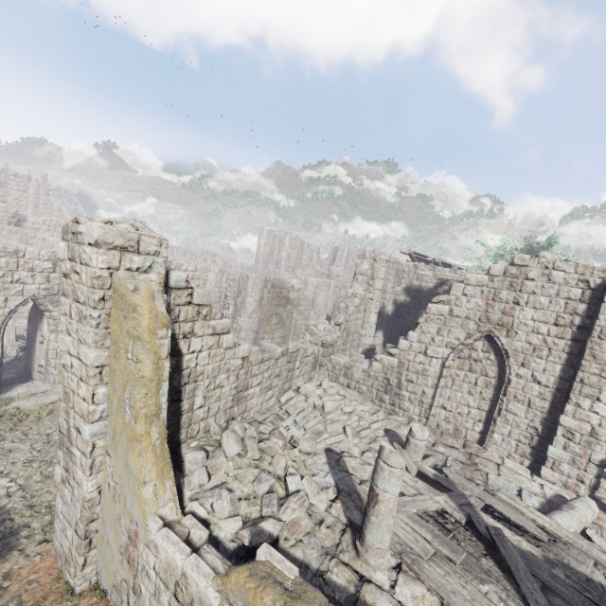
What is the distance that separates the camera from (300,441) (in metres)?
8.70

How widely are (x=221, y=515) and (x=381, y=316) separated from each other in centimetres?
1721

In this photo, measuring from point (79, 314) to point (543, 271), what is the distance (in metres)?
12.9

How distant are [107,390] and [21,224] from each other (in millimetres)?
30324

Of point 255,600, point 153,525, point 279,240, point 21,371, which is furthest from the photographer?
point 279,240

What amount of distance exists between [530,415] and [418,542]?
650 centimetres

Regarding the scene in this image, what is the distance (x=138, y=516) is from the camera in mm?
5312

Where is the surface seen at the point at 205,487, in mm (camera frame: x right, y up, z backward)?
(-2128, -4039, -6645)

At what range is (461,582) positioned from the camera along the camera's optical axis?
225 inches

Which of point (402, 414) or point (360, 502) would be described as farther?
point (402, 414)

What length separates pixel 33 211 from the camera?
33281 millimetres

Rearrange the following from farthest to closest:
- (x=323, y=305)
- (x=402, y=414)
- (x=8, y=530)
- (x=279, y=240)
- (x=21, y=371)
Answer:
(x=279, y=240)
(x=323, y=305)
(x=21, y=371)
(x=402, y=414)
(x=8, y=530)

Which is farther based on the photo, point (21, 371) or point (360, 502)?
point (21, 371)

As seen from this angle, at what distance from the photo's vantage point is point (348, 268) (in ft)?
167

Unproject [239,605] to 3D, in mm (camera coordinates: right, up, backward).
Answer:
(-838, -3968, -3975)

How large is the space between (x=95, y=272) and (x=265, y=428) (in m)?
6.92

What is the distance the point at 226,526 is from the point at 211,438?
2.75m

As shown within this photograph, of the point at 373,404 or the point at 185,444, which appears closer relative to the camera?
the point at 185,444

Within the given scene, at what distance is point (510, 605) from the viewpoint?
17.7ft

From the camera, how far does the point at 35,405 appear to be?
12.2 m

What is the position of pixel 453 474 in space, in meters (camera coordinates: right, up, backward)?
(4.28, -4.90, -8.64)

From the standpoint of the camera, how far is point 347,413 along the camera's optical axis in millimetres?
10969

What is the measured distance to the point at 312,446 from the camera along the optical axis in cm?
898
